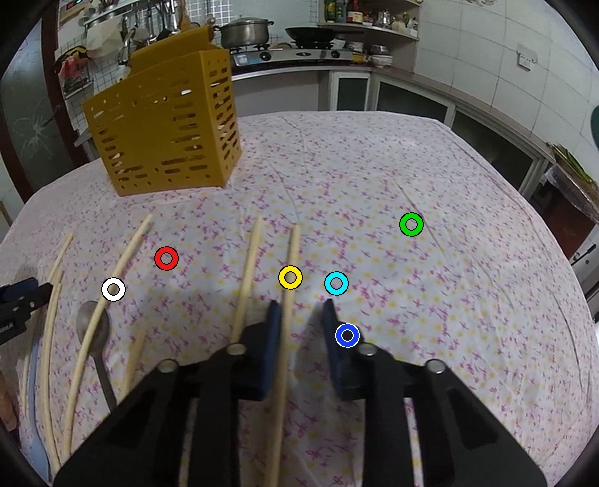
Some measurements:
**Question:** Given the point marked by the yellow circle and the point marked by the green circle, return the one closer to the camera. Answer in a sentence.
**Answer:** In this photo, of the point marked by the yellow circle and the point marked by the green circle, the one closer to the camera is the point marked by the yellow circle.

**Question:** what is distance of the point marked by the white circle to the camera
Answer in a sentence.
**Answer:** In this image, the depth of the point marked by the white circle is roughly 13.3 cm.

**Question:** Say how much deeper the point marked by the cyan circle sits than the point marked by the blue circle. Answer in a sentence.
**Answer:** Behind the point marked by the blue circle, at a greater camera distance, sits the point marked by the cyan circle, by 5.0 cm.

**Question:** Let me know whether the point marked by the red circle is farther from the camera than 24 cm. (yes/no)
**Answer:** No.

